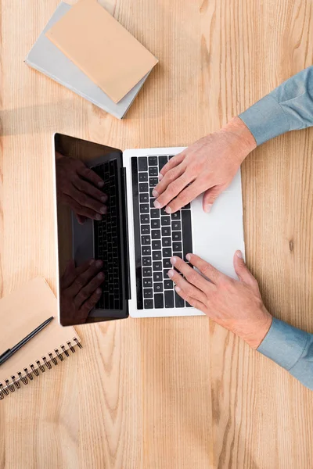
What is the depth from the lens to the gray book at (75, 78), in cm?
97.5
